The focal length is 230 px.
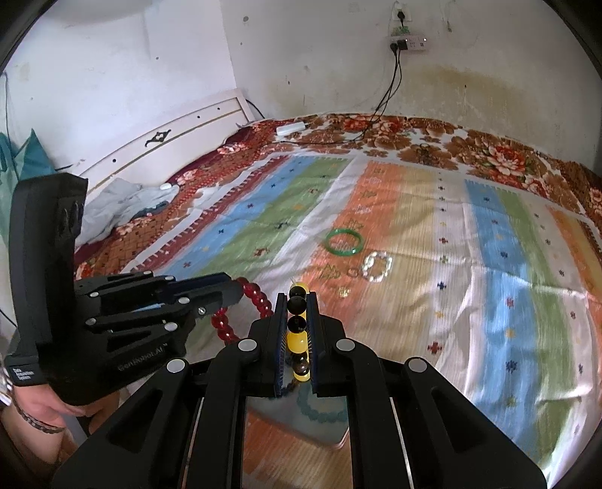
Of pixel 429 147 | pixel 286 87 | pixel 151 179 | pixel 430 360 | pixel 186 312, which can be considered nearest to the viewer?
pixel 186 312

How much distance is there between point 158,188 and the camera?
2.399 ft

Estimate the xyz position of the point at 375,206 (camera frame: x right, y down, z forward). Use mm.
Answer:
(176, -93, 514)

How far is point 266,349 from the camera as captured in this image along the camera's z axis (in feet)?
0.253

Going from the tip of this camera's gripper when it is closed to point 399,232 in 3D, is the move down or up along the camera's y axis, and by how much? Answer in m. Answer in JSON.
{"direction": "up", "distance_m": 0.065}

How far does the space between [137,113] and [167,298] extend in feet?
3.468

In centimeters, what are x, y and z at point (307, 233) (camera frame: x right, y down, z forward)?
(1.5, -2.7, 47.3)

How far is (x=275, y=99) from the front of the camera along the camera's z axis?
1118mm

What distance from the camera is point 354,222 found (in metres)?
0.480

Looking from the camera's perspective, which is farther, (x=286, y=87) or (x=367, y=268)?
(x=286, y=87)

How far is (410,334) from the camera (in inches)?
10.77

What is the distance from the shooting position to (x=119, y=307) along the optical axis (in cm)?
12.1

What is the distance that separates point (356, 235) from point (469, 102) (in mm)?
883

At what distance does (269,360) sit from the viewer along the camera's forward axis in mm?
71

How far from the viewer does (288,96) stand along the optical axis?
107.2cm

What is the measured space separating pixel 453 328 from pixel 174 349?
0.334 m

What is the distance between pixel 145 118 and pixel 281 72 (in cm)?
73.3

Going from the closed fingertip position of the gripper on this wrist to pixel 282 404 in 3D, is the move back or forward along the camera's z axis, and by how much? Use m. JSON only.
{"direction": "forward", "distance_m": 0.100}

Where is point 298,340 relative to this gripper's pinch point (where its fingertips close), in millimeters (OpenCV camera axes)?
(-2, 12, -18)

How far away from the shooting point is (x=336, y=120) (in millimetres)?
991

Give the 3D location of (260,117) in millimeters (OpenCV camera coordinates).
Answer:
(-239, -778, 1233)

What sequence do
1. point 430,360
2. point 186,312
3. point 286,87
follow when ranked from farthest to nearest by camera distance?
point 286,87 → point 430,360 → point 186,312

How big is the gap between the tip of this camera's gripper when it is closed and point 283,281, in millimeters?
254

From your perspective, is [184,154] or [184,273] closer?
[184,273]

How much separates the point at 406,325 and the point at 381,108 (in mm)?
995

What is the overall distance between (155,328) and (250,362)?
0.197 feet

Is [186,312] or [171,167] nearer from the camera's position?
[186,312]
